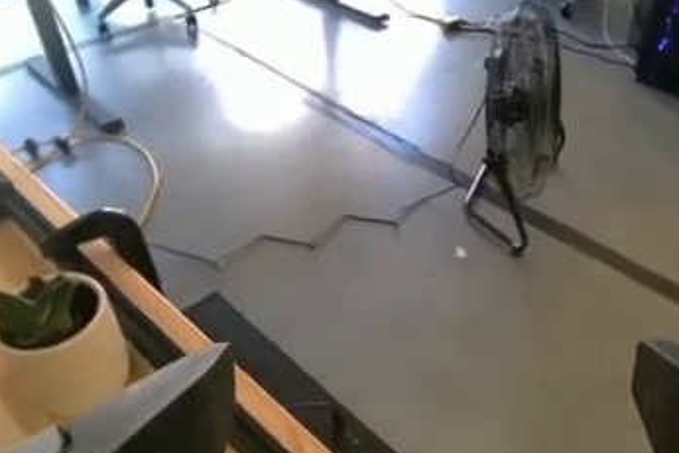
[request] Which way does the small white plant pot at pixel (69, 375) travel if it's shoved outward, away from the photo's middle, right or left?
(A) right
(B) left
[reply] B
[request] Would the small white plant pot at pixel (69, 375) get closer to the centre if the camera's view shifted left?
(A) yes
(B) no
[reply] A
